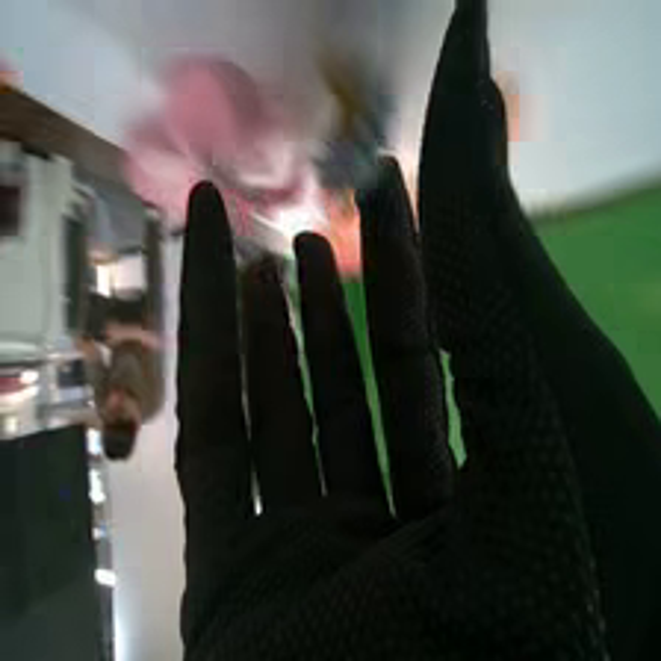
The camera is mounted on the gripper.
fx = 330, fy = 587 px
What is the distance between the camera and the spot at pixel column 225, row 69? Use m. A rough figure will do.
Answer:
It's about 0.12 metres away.
please estimate depth for the spot at pixel column 314, row 51
Use m. A rough figure will do.
Answer:
Roughly 0.12 metres from the viewpoint.
what is distance of the spot at pixel column 320, row 98 to the camera
Use m. A rough figure will do.
Answer:
It's 0.13 metres away.
Compute the depth of the spot at pixel column 78, row 110 in camera coordinates. Use m. A rough figure will do.
Answer:
The depth is 0.13 metres.
dist the spot at pixel column 78, row 110 to the spot at pixel column 320, row 98? Use m. A rough figure will do.
Answer:
approx 0.10 metres
